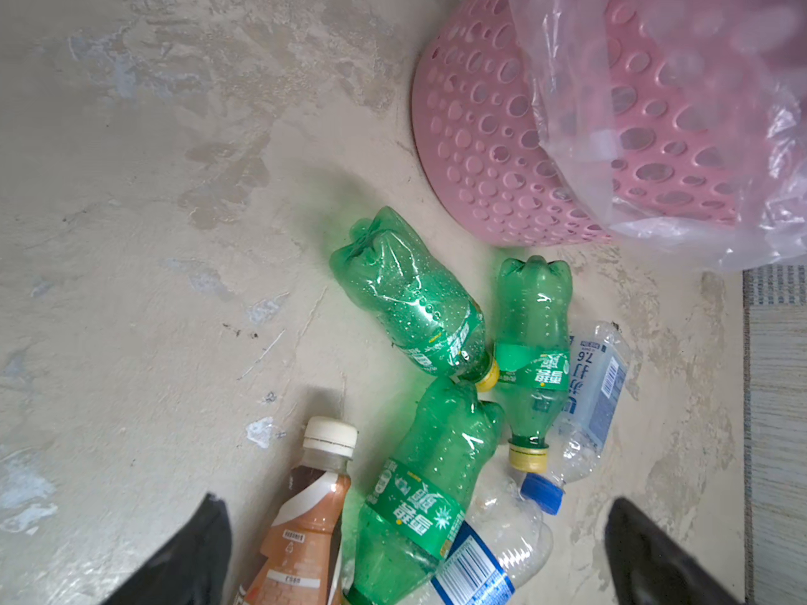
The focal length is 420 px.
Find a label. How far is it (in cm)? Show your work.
Pixel: (472, 582)
Endpoints: (443, 601), (497, 562)
Size in the image = √((497 - 443)² + (601 - 562)²) = 67 px
Physical size ≈ 4.1 cm
Distance from the camera = focal length · physical size / size in the image = 420 · 4.1 / 67 = 25.7 cm
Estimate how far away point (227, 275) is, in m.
0.26
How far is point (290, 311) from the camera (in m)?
0.28
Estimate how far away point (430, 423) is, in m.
0.29
